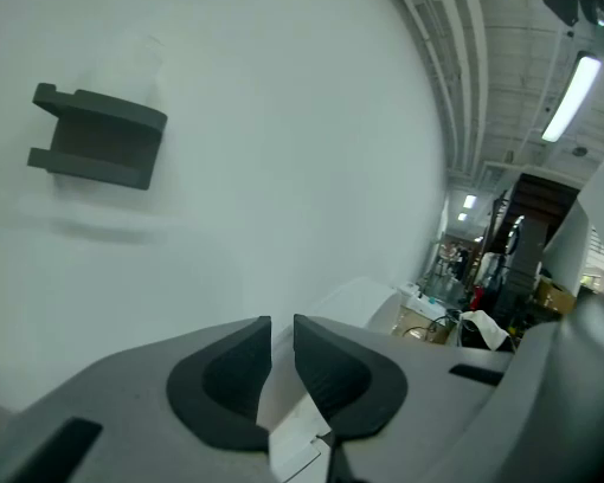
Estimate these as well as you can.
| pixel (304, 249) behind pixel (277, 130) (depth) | 179 mm. |
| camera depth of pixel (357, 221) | 681 mm. |
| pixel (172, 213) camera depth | 246 mm. |
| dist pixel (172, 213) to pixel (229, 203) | 104 mm. |
